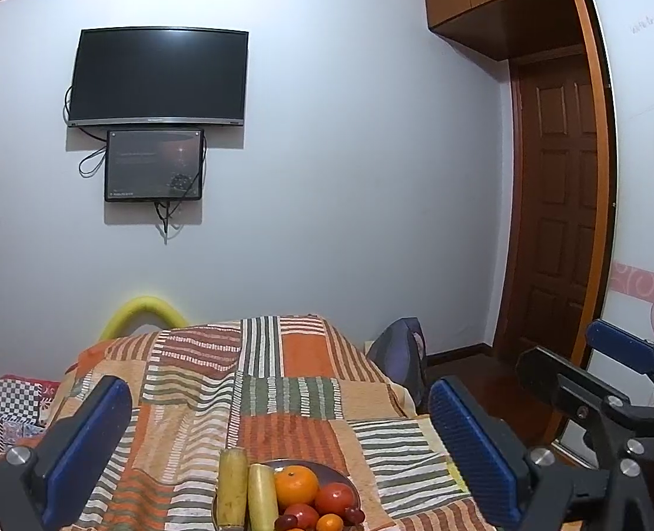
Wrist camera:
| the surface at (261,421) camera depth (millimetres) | 594 |
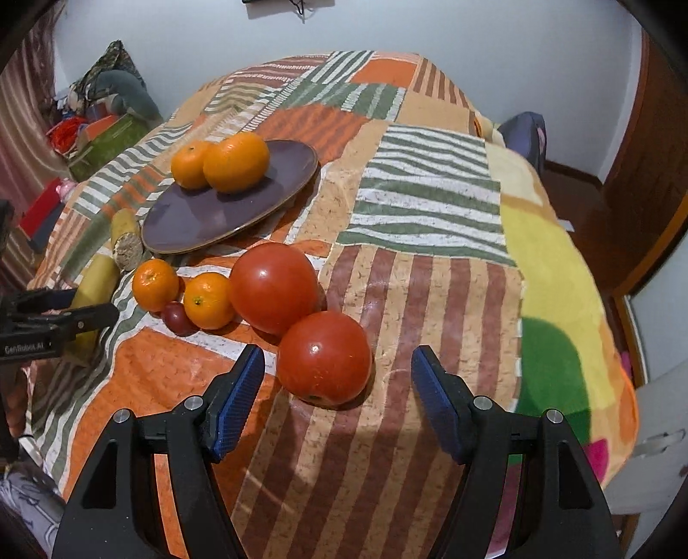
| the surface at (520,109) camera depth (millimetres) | 942 |
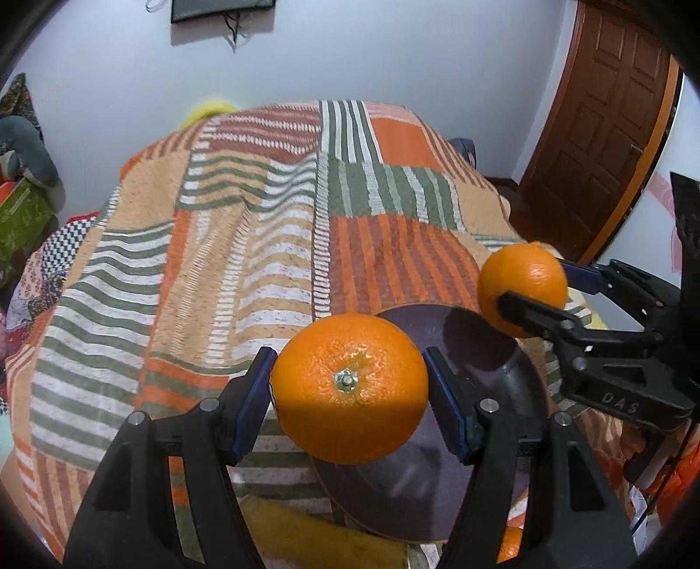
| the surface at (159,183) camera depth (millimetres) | 279 |
